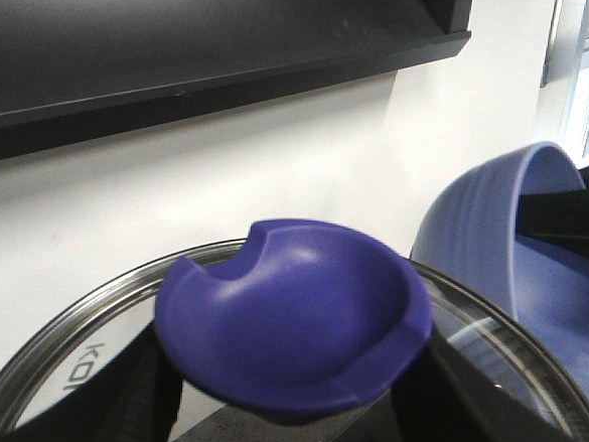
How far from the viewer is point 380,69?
401 millimetres

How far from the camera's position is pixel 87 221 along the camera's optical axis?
0.335 meters

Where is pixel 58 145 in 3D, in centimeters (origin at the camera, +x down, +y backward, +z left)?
(-3.7, -24.6, 11.7)

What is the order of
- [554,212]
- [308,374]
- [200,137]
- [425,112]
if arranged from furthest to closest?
[425,112]
[200,137]
[554,212]
[308,374]

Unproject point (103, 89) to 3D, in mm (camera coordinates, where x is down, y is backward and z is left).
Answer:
(-67, -252, 97)

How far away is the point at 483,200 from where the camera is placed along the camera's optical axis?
8.84 inches

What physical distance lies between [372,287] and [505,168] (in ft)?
0.458

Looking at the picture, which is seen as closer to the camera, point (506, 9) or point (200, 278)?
point (200, 278)

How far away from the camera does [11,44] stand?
0.230m

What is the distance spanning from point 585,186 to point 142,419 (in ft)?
0.927

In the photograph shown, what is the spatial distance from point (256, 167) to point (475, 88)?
0.369 meters

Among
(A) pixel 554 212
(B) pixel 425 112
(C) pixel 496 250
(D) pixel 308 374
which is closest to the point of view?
(D) pixel 308 374

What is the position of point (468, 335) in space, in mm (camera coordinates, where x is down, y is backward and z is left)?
(37, -163, -56)

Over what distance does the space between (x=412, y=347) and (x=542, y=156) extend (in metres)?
0.209

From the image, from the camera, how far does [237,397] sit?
0.094 metres

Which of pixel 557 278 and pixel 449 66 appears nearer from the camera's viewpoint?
pixel 557 278

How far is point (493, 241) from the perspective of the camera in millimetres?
207

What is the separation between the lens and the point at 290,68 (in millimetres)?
328

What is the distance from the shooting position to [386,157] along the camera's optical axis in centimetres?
55.7

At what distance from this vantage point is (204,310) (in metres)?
0.110

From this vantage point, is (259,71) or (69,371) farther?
(259,71)

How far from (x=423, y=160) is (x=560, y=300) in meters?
0.338

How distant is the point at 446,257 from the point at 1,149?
207 millimetres
